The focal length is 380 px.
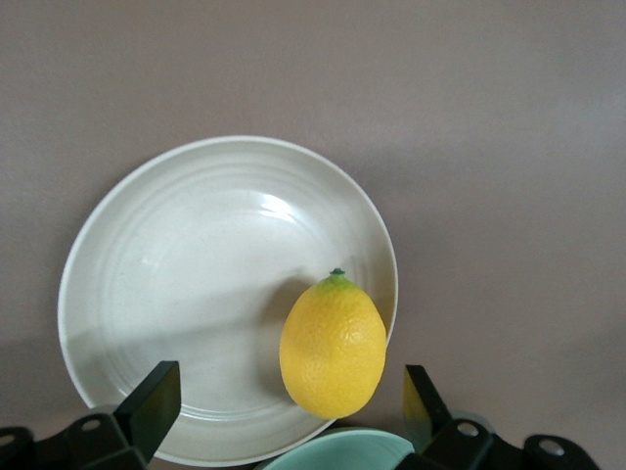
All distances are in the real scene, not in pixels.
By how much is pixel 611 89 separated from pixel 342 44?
27.5 centimetres

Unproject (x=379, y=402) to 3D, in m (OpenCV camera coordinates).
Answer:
(0.048, 0.126, 0.291)

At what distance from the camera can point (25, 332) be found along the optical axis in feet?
0.665

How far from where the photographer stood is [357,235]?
250mm

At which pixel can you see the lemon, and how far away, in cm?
(333, 345), 20.3 cm

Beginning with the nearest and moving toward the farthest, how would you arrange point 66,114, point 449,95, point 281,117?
point 66,114, point 281,117, point 449,95

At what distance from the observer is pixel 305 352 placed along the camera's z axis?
20.9 cm

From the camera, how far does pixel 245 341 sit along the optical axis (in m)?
0.243

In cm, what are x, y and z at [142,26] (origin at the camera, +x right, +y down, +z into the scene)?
(-9.5, -11.6, 20.6)

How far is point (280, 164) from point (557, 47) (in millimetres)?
271

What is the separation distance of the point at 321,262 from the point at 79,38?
18.5 cm

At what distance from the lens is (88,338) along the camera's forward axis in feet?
0.654

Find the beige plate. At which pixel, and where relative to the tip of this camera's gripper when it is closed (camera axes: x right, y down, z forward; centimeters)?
(185,284), offset (-6.7, -3.5, 6.1)

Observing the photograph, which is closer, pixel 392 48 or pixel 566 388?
pixel 392 48

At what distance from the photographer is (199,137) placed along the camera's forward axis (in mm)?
223

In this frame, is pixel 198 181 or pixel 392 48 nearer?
pixel 198 181

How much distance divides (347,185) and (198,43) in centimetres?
12.0

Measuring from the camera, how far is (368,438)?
27.2 cm

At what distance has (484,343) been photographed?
1.064ft
